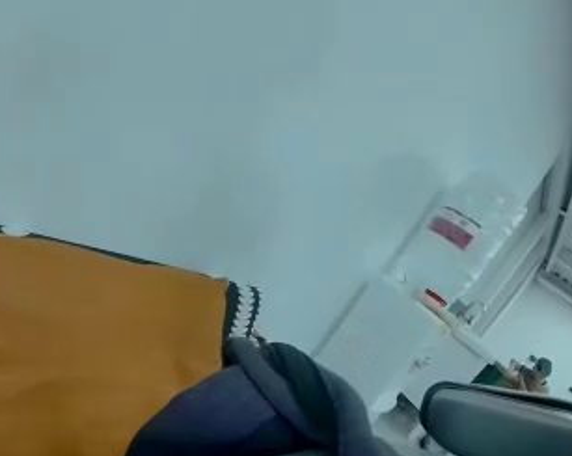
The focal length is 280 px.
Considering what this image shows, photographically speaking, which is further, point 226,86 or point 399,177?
point 399,177

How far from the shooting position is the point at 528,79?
0.94 m

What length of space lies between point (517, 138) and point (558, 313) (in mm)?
5574

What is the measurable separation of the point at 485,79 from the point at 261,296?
1031 millimetres

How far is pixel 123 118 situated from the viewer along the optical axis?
445 millimetres

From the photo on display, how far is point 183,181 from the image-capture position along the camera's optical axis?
0.54 m

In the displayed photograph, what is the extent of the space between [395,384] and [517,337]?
19.081 ft

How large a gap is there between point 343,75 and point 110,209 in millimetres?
521

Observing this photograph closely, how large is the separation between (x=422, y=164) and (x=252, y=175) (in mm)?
569

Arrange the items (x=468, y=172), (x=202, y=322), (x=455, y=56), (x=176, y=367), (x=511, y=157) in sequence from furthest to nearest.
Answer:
(x=511, y=157) > (x=468, y=172) > (x=455, y=56) > (x=202, y=322) > (x=176, y=367)

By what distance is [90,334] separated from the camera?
0.34 metres

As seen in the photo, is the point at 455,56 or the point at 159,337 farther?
the point at 455,56

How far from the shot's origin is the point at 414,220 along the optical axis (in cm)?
98.9

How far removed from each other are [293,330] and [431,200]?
0.70m

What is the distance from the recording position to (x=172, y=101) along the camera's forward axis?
0.47 meters

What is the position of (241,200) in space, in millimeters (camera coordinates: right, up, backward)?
(-94, 59, -617)

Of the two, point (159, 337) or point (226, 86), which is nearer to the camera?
point (159, 337)

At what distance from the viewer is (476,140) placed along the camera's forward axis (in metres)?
0.96

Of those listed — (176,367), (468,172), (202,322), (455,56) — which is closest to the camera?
(176,367)

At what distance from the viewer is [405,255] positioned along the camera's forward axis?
972 millimetres

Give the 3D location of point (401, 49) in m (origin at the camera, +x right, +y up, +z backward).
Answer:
(0.252, 0.451, -0.631)

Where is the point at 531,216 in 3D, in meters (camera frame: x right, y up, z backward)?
(2.805, 0.311, -2.576)

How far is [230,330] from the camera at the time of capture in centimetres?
62.5
